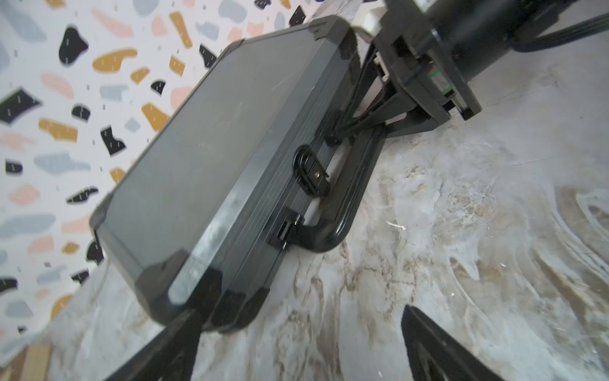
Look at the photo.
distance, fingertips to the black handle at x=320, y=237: 7.8 centimeters.
